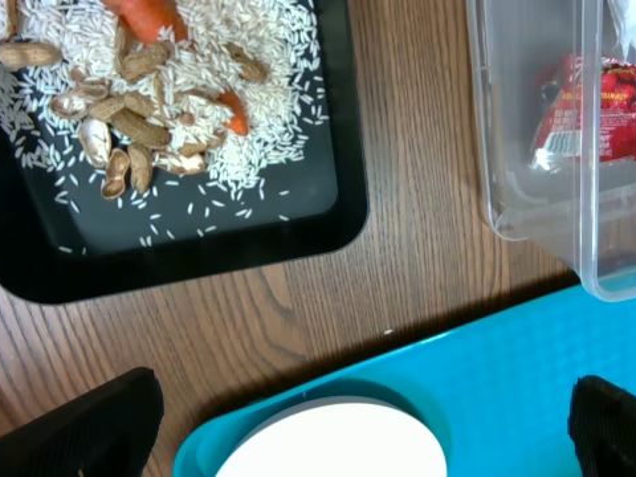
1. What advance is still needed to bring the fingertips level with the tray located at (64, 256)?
14.4 cm.
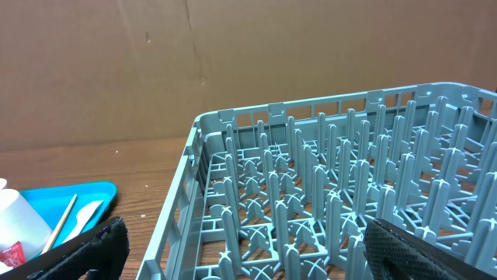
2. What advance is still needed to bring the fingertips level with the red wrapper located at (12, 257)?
14.1 cm.
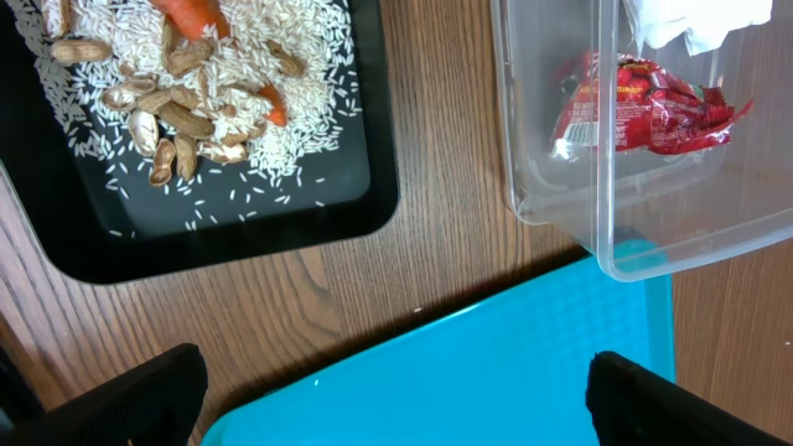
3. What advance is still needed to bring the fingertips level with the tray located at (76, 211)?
13.4 cm.
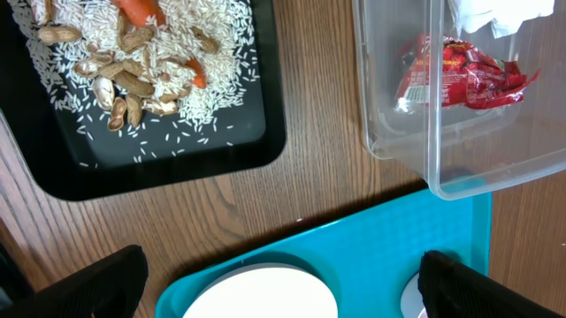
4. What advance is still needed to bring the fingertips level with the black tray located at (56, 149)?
13.5 cm.
